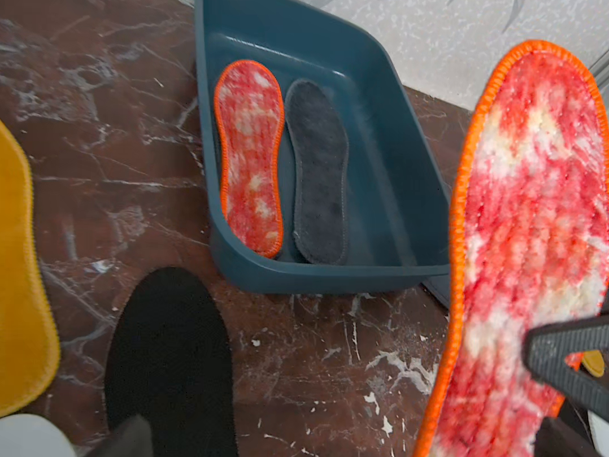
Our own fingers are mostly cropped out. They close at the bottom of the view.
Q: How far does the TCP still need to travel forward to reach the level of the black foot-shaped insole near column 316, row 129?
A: 38.5 centimetres.
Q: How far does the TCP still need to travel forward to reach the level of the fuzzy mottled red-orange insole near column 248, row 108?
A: 34.5 centimetres.
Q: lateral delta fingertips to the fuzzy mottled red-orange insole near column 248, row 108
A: Best guess: 10.2 centimetres to the left.
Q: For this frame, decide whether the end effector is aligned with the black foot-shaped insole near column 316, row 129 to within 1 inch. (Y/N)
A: N
